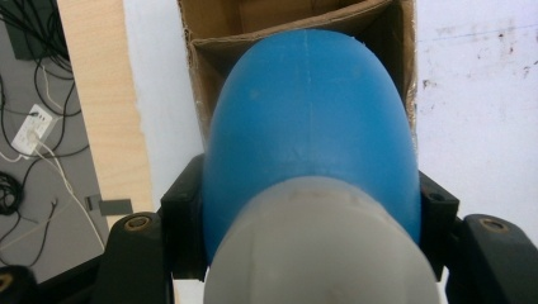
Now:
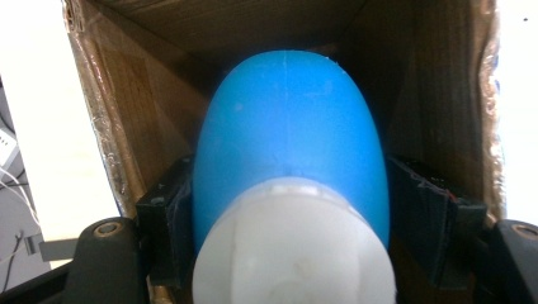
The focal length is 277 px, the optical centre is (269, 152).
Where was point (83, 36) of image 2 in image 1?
[192, 70]
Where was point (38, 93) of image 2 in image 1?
[100, 81]
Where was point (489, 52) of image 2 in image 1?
[412, 86]
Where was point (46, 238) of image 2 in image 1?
[103, 198]
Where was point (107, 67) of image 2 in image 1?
[201, 85]
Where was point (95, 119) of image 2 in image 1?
[196, 115]
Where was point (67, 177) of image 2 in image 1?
[121, 150]
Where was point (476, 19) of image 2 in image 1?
[406, 68]
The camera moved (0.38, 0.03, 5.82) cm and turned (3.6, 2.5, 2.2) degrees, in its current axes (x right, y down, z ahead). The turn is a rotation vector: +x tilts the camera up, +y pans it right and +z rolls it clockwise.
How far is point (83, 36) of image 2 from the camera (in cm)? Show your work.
In image 1: (192, 70)
Lens distortion: small
With the camera's turn undone = (192, 70) rotated by (-3.6, -2.5, -2.2) degrees = (177, 91)
Shift in x = 177 - 83 = 94 px
Pixels from centre = 177 - 269 = -92 px
Depth = (focal length * move right - pixels from centre * move ahead) / shift = (277 * 0.38 - (-92) * 5.82) / 94 = (105.26 - (-535.44)) / 94 = 640.7 / 94 = 6.8 cm
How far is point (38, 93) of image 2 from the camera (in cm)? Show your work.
In image 1: (100, 81)
Lens distortion: small
With the camera's turn undone = (100, 81) rotated by (-3.6, -2.5, -2.2) degrees = (83, 104)
Shift in x = 83 - 38 = 45 px
Pixels from centre = 83 - 269 = -186 px
Depth = (focal length * move right - pixels from centre * move ahead) / shift = (277 * 0.38 - (-186) * 5.82) / 45 = (105.26 - (-1082.52)) / 45 = 1187.78 / 45 = 26.4 cm
